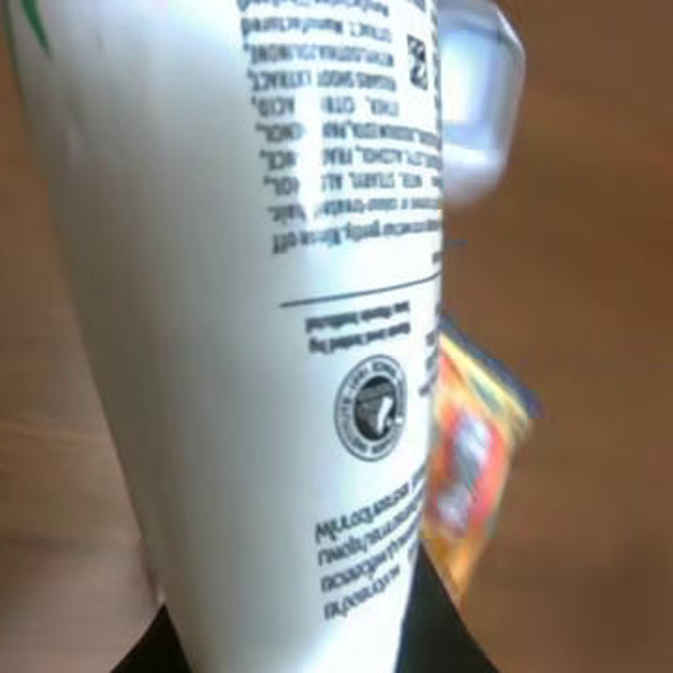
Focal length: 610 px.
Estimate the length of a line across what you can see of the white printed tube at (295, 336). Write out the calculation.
Physical size ≈ 4.1 cm
Edges: (85, 336), (436, 336)
Size in pixels = 436 - 85 = 351 px
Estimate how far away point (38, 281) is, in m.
0.39
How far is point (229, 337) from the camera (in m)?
0.06
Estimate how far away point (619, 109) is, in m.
0.60
